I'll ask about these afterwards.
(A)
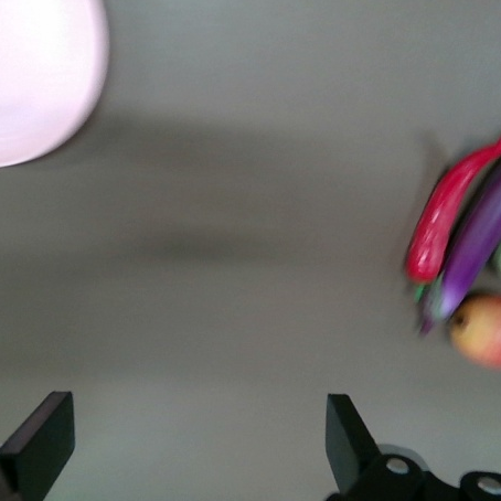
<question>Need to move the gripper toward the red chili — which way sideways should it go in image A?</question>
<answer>right</answer>
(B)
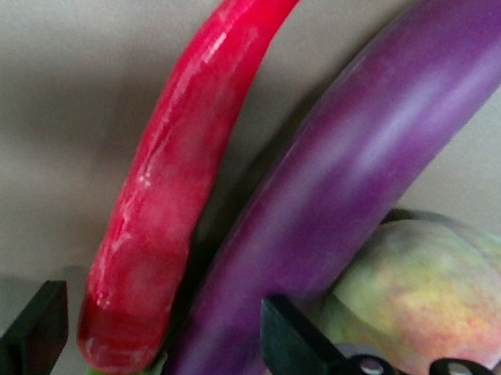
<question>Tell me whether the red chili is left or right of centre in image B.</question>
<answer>left</answer>
